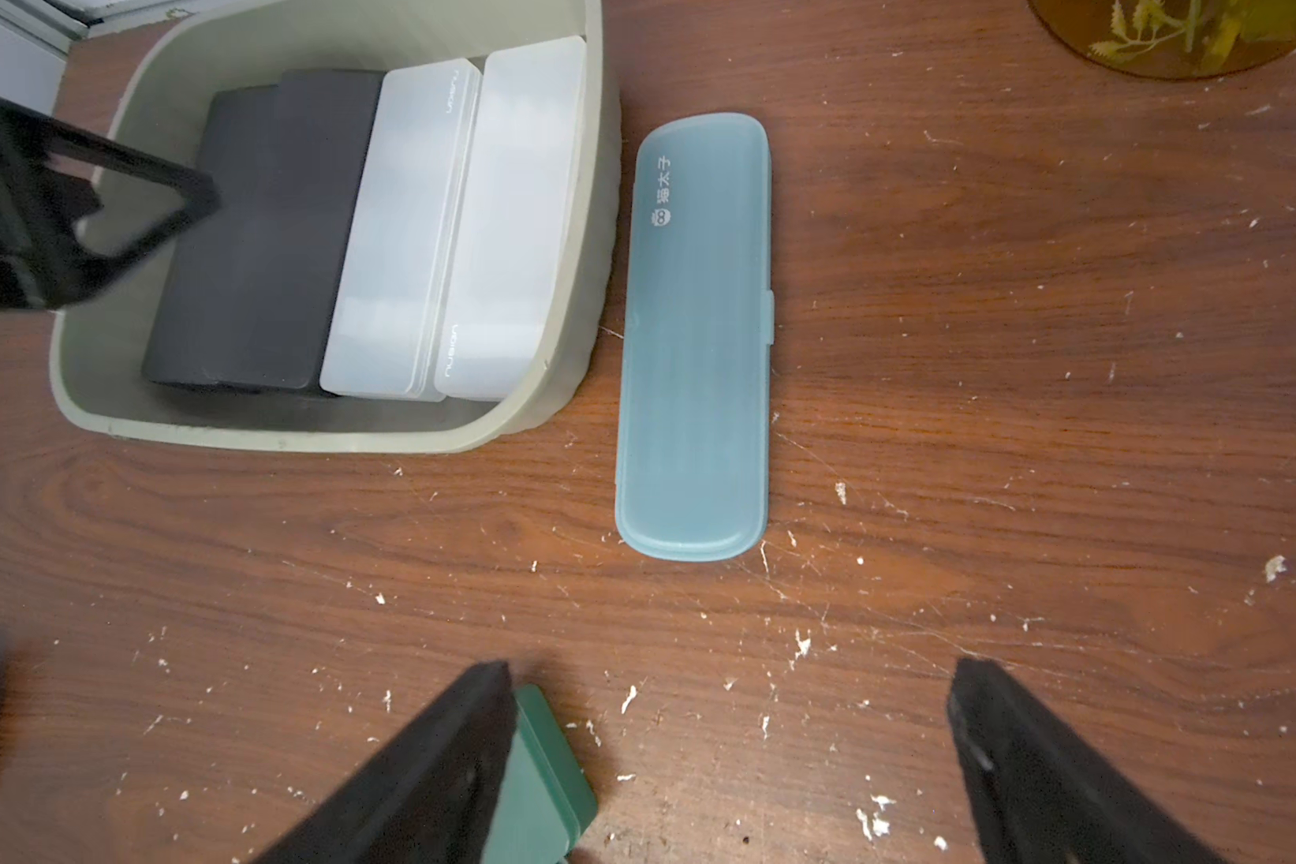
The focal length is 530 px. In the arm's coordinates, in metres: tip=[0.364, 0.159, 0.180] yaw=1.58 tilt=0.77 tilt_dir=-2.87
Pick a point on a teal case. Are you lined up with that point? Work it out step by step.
Teal case: at (695, 336)
Spot straight below the gripper: (793, 609)
Error right in the image ≈ -0.042 m
Error up in the image ≈ 0.120 m
Image right, in the arm's axes = (cos(yaw), sin(yaw)) = (cos(1.58), sin(1.58)) = (-0.009, 1.000)
Image up, in the arm's axes = (-sin(yaw), cos(yaw)) = (-1.000, -0.009)
Move = error right · image right + error up · image up = -0.042 · (-0.009, 1.000) + 0.120 · (-1.000, -0.009) = (-0.120, -0.043) m
Goal = tip + move = (0.364, 0.159) + (-0.120, -0.043) = (0.244, 0.116) m
Distance to move = √((-0.120)² + (-0.043)²) = 0.127 m
Lined up (within 0.02 m)? 0.127 ≥ 0.02, so no
